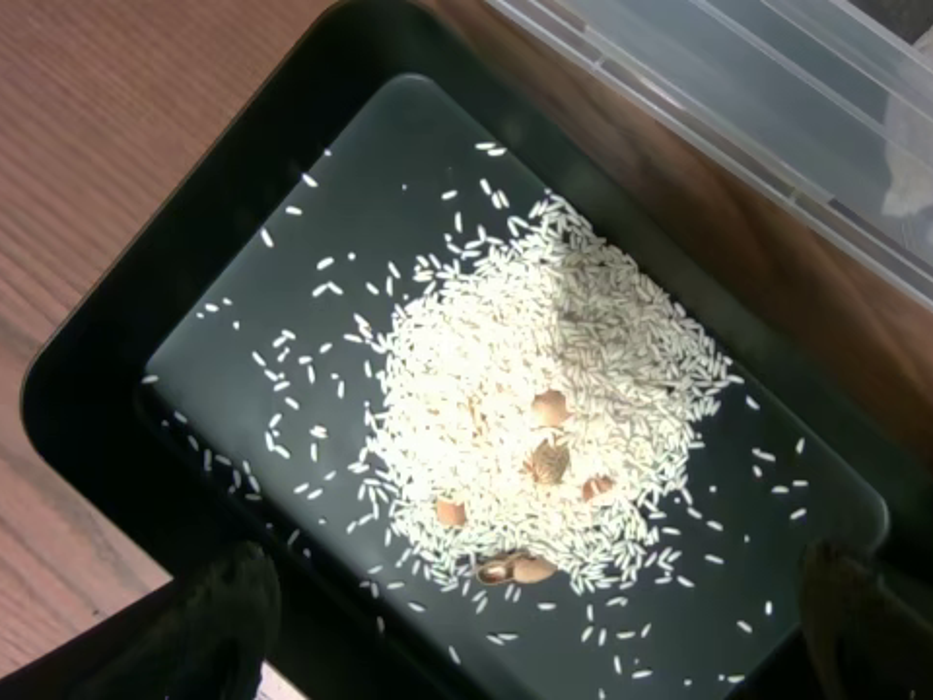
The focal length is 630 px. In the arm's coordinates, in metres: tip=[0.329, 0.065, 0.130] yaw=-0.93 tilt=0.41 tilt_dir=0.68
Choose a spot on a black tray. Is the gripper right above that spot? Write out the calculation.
Black tray: pixel (378, 41)
Spot straight below the gripper: (534, 427)
Gap right in the image: about -0.053 m
Gap up in the image: about 0.131 m
Image right, in the arm's axes = (cos(yaw), sin(yaw)) = (cos(-0.93), sin(-0.93)) = (0.598, -0.802)
Image up, in the arm's axes = (-sin(yaw), cos(yaw)) = (0.802, 0.598)
Move = gap right * image right + gap up * image up = -0.053 * (0.598, -0.802) + 0.131 * (0.802, 0.598) = (0.073, 0.121) m
Goal = tip + move = (0.329, 0.065) + (0.073, 0.121) = (0.402, 0.186) m
Distance to move = sqrt(0.073^2 + 0.121^2) = 0.141 m
Lined up (within 0.02 m)? 0.141 >= 0.02, so no
